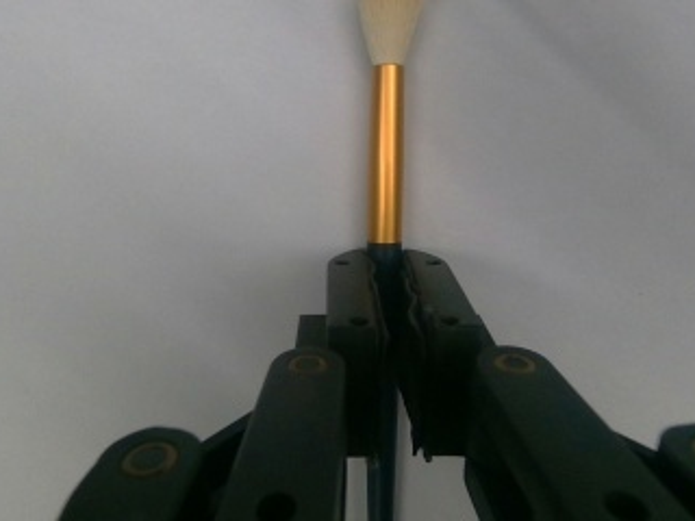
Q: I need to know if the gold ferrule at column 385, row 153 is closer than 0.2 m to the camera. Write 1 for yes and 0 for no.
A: 1
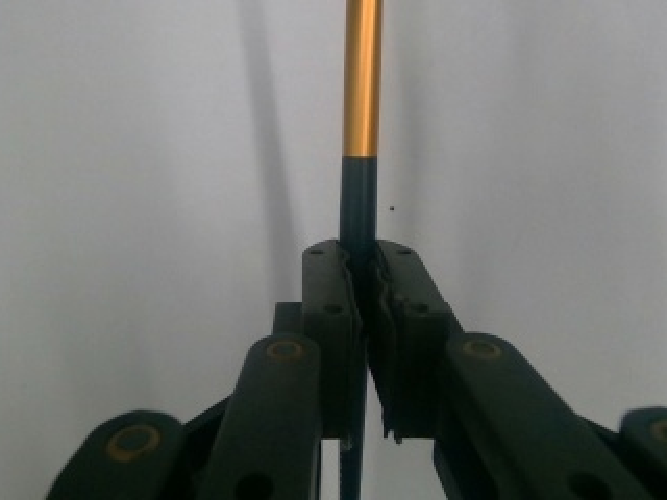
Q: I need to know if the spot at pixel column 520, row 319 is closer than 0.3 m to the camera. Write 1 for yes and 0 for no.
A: 1
